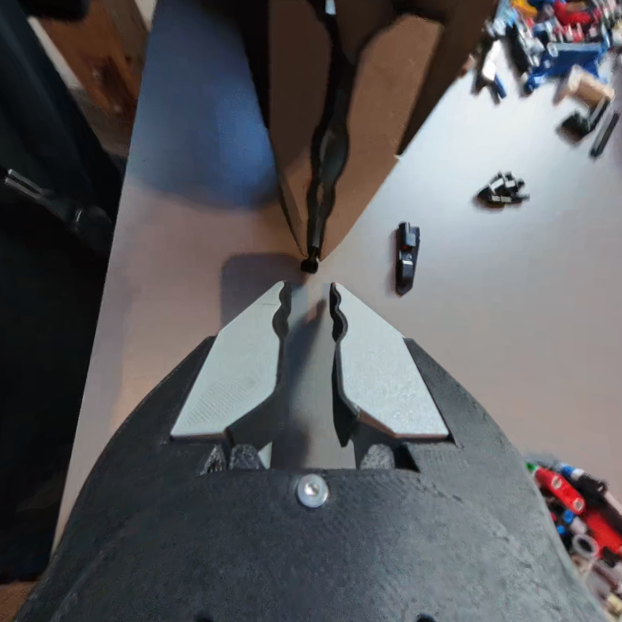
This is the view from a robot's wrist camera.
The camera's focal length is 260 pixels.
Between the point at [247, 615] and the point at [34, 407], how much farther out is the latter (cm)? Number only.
12.3

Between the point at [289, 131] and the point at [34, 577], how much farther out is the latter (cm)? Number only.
9.9

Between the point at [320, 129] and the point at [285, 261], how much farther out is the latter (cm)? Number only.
3.9

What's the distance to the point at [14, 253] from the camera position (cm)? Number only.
13.7

